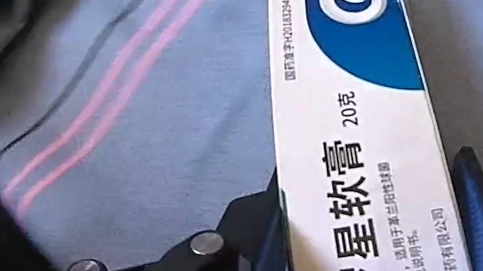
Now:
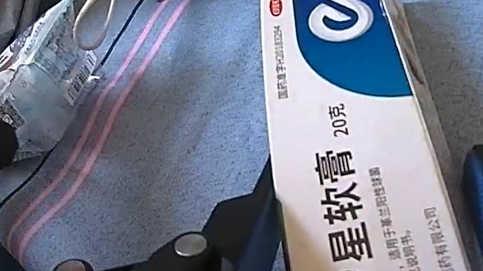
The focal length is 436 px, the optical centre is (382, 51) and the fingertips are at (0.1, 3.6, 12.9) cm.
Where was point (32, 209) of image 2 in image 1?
[37, 163]
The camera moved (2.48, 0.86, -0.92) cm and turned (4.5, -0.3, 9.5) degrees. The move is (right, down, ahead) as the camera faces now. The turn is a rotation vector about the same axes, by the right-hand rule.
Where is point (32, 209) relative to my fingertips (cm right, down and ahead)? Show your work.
Match in image 1: (37, 163)
Lens distortion: too large to triangulate
Depth by eye ≈ 13.8 cm
Right of the camera ≈ -15.7 cm
Down from the camera ≈ 7.1 cm
Offset = (right, down, depth) − fingertips = (-15.7, 7.1, 13.8) − (0.1, 3.6, 12.9) = (-15.8, 3.5, 0.9) cm
Would closing now pinch that exact spot? no
